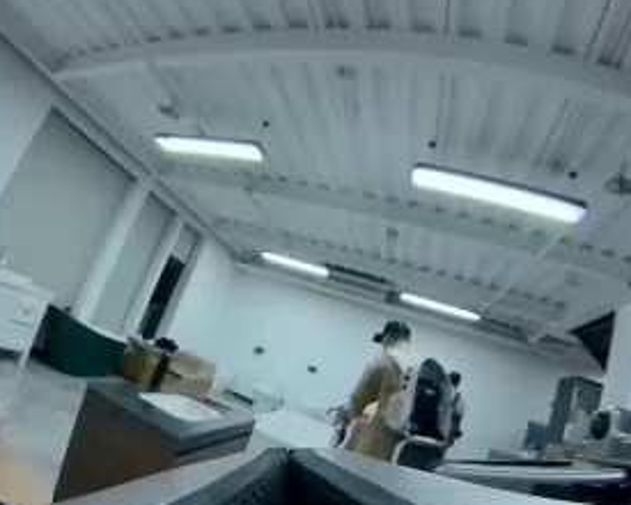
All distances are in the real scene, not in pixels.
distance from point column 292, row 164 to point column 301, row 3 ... 1.75 m
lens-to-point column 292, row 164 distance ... 3.41 m
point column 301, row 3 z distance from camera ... 1.74 m
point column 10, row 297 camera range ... 2.42 m
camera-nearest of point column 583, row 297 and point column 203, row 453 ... Point column 203, row 453
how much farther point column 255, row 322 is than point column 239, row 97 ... 2.51 m
